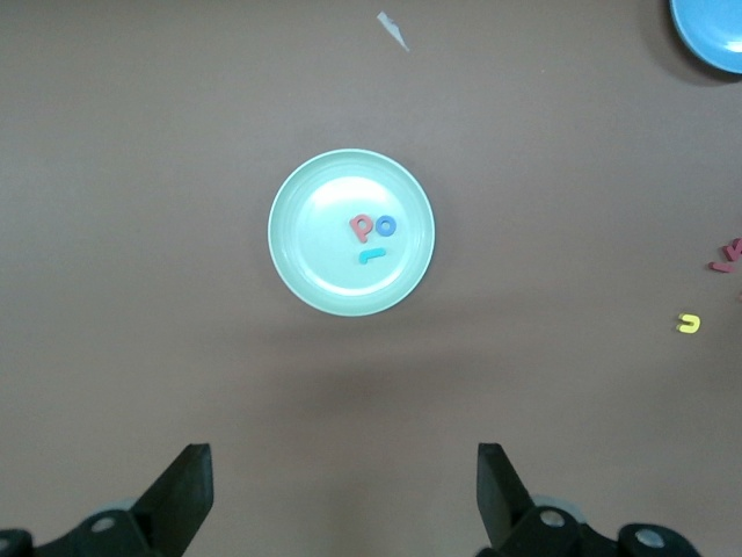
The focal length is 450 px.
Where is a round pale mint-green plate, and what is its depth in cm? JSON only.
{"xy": [343, 275], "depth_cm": 55.8}
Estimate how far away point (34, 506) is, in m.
0.610
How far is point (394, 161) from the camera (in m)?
0.521
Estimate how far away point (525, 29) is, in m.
0.526
